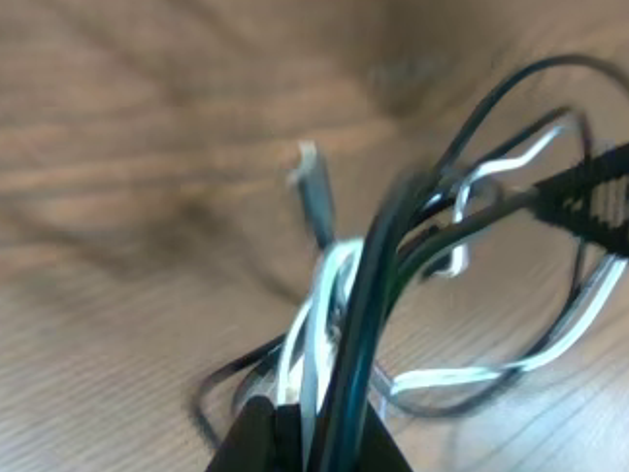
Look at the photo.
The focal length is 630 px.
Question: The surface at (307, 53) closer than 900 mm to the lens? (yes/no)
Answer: yes

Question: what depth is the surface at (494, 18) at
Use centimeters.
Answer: ~49.5 cm

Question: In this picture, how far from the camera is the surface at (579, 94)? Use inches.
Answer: ~22.9 in

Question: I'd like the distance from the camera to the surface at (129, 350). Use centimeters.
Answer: ~27.6 cm

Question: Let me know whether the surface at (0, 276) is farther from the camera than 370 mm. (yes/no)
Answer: no

